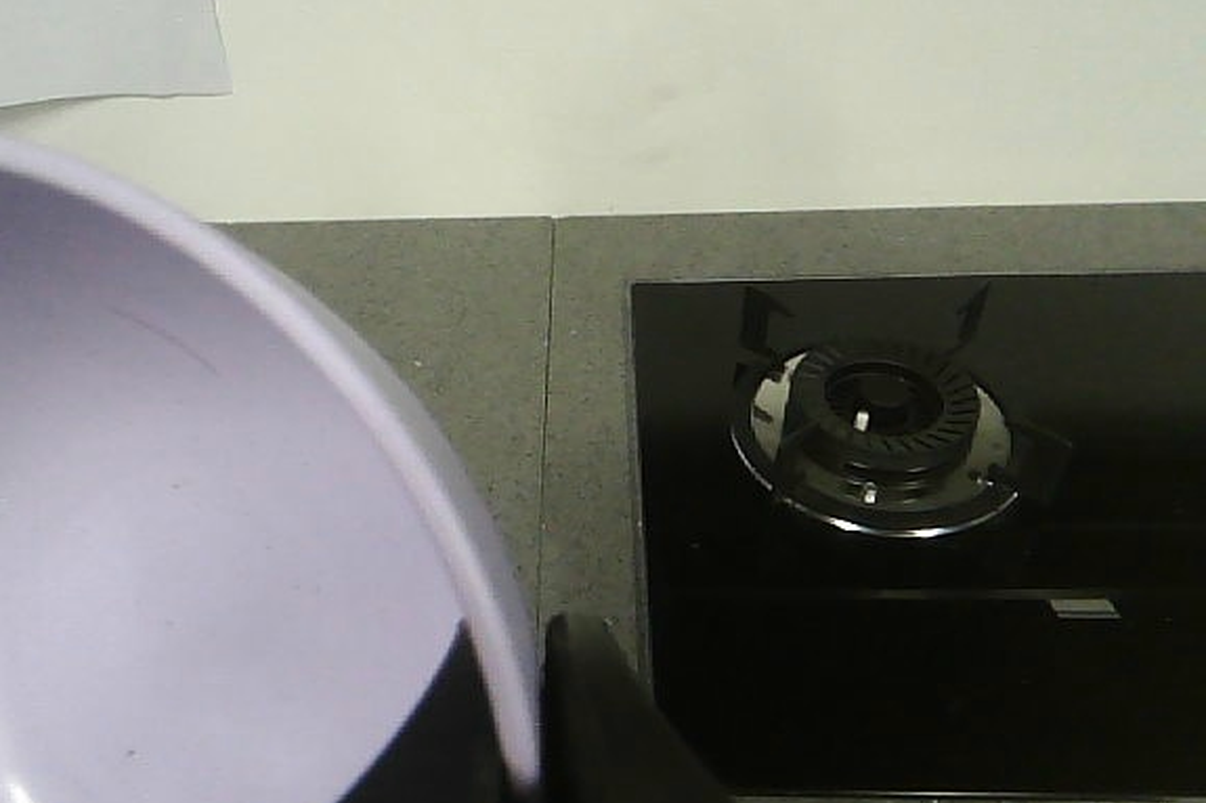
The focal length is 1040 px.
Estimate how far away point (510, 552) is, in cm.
57.7
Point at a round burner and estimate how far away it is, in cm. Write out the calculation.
Pixel: (877, 439)
Edge pixels: (735, 439), (1009, 439)
Apparent size = 1009 − 735 = 274 px
Real size ≈ 15.2 cm
Distance from the camera = focal length × real size ÷ apparent size = 1040 × 15.2 ÷ 274 = 57.7 cm
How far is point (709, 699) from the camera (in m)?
0.495
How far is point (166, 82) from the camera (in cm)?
78.2
